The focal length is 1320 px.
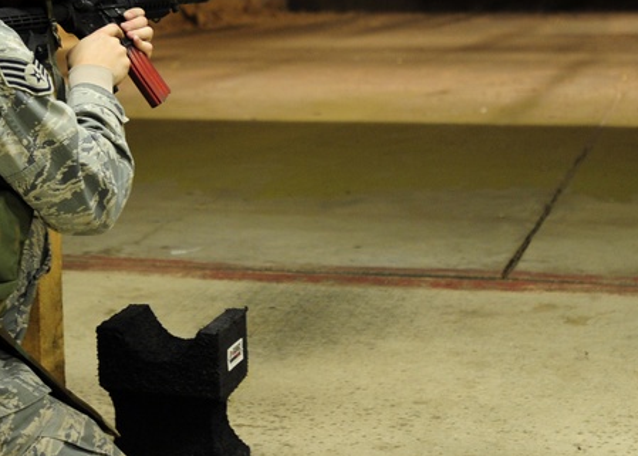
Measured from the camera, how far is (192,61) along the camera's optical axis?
1149 centimetres

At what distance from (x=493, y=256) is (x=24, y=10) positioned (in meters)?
2.50

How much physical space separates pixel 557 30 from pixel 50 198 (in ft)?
45.7

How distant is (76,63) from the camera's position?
219 cm

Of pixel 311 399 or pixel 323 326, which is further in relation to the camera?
pixel 323 326

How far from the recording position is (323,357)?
3.38m

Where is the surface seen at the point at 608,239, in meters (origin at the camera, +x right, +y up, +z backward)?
(1.01, -0.04, -4.60)

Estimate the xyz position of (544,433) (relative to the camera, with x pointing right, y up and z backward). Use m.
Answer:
(0.48, -0.44, -2.82)

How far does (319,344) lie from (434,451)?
80cm

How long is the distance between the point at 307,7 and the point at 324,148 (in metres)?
12.3

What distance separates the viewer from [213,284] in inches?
162

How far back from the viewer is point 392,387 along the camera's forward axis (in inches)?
124

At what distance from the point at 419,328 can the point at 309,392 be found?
58cm

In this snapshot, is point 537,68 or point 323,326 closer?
point 323,326

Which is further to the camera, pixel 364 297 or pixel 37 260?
pixel 364 297

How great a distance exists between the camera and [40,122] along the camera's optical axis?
1.92 meters

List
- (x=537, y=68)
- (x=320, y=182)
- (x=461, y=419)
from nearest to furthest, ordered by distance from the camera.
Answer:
(x=461, y=419) → (x=320, y=182) → (x=537, y=68)

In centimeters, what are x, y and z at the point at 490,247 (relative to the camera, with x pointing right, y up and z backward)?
(59, -7, -451)

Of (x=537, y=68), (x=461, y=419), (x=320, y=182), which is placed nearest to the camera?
(x=461, y=419)

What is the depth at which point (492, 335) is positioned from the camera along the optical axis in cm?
352

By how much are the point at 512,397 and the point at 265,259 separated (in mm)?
1552

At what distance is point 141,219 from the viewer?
5100 millimetres

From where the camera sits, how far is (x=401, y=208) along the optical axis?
5.22 metres
